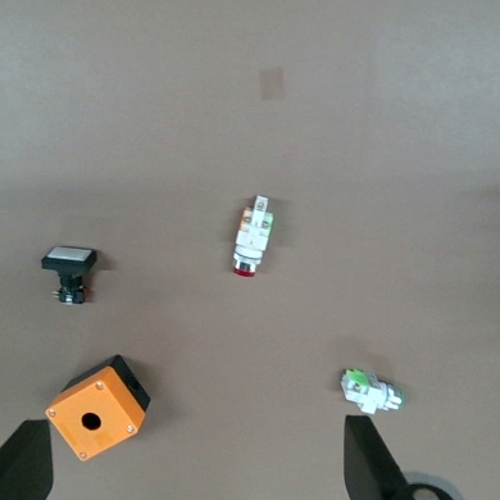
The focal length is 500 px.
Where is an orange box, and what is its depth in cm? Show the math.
Position in the image: (98, 409)
Opposite edges: (62, 435), (139, 382)
Apparent size = √((139 − 62)² + (435 − 382)²) = 93 px
Actual size ≈ 9.7 cm
Distance = focal length × actual size / apparent size = 500 × 9.7 / 93 = 52.2 cm
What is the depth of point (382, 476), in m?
0.115
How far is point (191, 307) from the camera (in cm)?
55.5
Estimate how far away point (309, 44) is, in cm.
48.3
